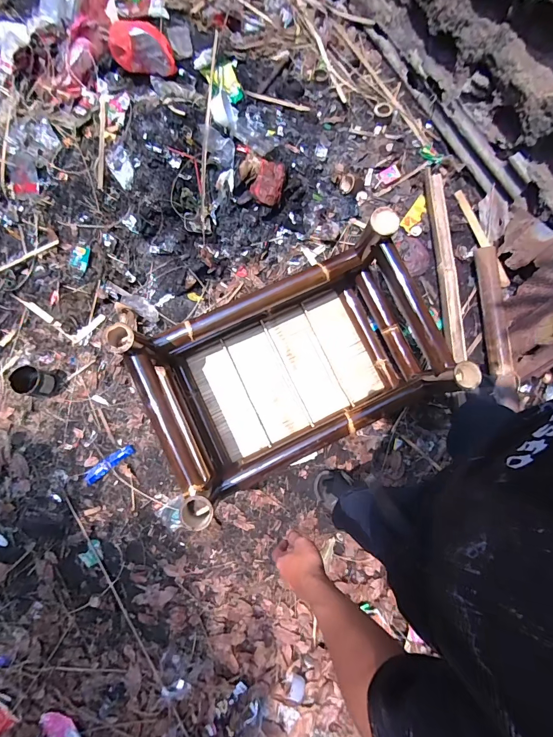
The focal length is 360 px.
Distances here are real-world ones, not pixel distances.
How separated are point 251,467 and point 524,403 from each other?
1078mm

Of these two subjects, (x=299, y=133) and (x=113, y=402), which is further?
(x=299, y=133)

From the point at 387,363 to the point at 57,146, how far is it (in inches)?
59.05

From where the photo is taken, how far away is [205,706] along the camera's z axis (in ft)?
4.35

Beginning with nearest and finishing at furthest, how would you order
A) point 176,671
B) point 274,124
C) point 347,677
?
point 347,677, point 176,671, point 274,124

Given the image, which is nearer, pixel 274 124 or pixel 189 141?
pixel 189 141

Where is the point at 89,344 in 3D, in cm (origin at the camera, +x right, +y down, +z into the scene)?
(-71.3, -9.6, 141.0)

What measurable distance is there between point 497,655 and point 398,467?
1.29 m

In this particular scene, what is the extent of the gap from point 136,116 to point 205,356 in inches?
35.15

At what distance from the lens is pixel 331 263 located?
1.16 metres

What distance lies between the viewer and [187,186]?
54.24 inches

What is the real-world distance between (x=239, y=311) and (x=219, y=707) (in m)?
1.37

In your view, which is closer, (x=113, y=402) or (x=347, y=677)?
(x=347, y=677)

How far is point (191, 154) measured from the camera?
4.437ft

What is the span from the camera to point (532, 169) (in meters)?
1.26

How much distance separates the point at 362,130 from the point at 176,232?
36.56 inches

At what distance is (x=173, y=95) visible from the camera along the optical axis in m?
1.33

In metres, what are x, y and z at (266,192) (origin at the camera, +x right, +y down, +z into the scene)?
(-0.033, -0.661, 1.351)

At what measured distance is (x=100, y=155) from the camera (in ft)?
4.45

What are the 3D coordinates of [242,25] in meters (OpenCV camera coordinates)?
(-0.152, -1.544, 1.619)

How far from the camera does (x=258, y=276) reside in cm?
143.4

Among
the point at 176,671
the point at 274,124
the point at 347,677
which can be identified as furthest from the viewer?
the point at 274,124

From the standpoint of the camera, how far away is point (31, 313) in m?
1.42
